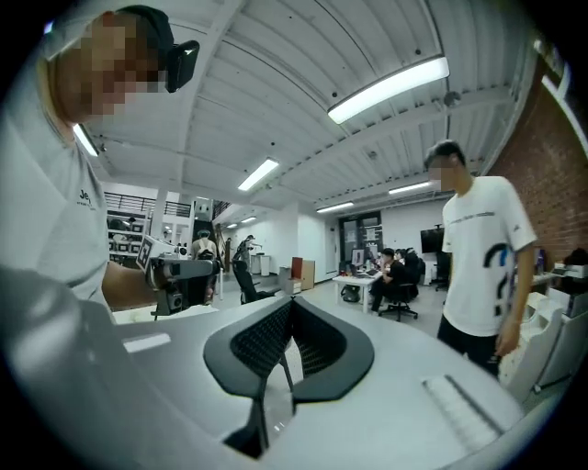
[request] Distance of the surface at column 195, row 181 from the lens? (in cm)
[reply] 309cm
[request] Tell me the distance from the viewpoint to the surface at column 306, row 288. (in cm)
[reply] 403cm
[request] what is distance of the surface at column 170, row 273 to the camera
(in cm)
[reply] 18cm
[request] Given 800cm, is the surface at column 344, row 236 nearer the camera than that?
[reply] Yes
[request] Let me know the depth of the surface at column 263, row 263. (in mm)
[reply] 4896mm
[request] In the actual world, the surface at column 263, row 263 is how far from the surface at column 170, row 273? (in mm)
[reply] 4961mm
